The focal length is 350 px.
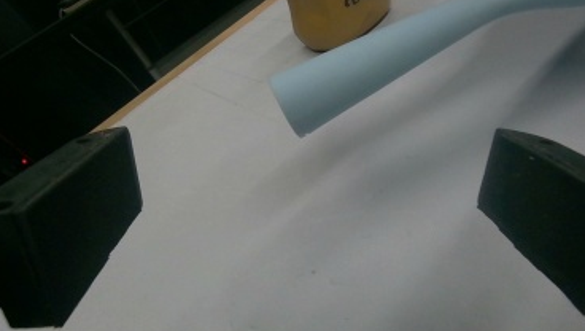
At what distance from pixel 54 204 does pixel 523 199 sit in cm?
9.5

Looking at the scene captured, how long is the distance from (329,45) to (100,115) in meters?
1.50

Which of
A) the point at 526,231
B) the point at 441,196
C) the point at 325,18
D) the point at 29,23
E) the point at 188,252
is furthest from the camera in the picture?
the point at 29,23

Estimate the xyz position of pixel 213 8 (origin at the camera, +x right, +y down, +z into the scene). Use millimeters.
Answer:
(-377, -751, 1641)

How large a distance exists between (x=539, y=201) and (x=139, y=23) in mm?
1712

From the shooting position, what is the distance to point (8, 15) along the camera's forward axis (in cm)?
122.5

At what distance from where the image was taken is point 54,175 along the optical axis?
0.06m

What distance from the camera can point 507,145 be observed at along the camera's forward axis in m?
0.08

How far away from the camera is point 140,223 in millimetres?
226

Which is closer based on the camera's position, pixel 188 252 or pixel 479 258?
pixel 479 258

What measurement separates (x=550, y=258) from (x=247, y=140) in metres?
0.20

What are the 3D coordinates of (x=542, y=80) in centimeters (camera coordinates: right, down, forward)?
(12.3, -4.2, 16.8)

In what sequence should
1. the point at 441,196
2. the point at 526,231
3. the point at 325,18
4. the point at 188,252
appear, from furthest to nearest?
the point at 325,18
the point at 188,252
the point at 441,196
the point at 526,231

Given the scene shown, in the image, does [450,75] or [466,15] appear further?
[450,75]

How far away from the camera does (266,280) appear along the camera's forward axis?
0.16m

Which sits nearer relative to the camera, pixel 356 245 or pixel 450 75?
pixel 356 245

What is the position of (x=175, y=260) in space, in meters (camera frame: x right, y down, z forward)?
(-0.064, 0.052, 0.189)

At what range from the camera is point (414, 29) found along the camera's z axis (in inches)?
5.53

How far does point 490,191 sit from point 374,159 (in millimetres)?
93

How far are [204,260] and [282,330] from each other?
0.205 feet

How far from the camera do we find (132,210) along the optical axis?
0.279 ft

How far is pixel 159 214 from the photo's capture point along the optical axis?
0.736 ft

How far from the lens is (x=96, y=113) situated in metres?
1.48
